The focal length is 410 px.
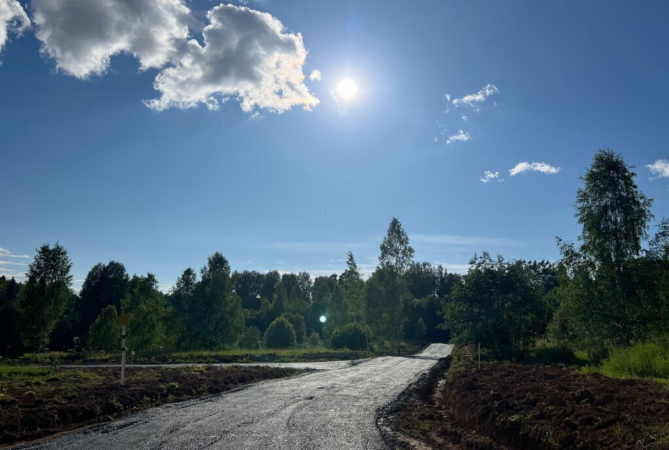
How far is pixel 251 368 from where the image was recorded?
23859mm

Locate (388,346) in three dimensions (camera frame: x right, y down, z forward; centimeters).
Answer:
(690, 1559, 5222)

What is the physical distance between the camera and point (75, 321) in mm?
76562

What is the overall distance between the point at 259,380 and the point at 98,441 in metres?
11.7

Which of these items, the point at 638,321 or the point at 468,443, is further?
the point at 638,321

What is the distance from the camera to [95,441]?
8.41 metres

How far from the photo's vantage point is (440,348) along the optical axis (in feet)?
193

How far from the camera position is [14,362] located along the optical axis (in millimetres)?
31047

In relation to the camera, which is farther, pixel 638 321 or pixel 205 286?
pixel 205 286

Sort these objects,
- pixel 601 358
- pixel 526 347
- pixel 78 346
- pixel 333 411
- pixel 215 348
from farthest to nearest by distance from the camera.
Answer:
pixel 78 346, pixel 215 348, pixel 526 347, pixel 601 358, pixel 333 411

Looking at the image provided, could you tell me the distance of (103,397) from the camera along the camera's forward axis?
39.1 ft

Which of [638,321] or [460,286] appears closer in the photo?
[638,321]

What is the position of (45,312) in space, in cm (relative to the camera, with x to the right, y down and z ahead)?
(-2860, 869, 4038)

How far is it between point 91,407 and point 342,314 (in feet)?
196

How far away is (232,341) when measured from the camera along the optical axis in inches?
2173

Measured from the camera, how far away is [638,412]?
742 cm

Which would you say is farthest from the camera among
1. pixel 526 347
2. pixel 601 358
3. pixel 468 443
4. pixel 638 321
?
pixel 526 347

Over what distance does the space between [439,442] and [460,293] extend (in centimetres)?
2406

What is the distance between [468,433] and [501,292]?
74.4 feet

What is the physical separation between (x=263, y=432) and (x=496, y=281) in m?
25.1

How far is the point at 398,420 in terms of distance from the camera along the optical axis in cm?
1085

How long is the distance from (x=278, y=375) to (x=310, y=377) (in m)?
2.36

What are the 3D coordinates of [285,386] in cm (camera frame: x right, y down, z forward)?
(-209, 683, 1731)
